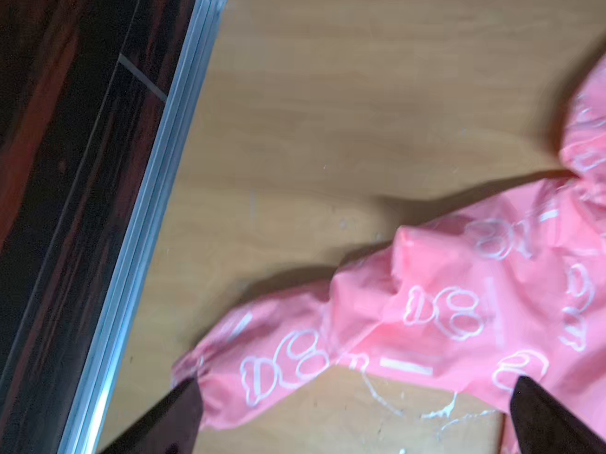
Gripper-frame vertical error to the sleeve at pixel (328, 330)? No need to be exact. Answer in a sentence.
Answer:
The gripper's vertical error to the sleeve at pixel (328, 330), expressed in its own frame, is 12 cm down.
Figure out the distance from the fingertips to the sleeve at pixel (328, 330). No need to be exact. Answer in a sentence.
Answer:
The Euclidean distance from the gripper fingertips to the sleeve at pixel (328, 330) is 18 cm.
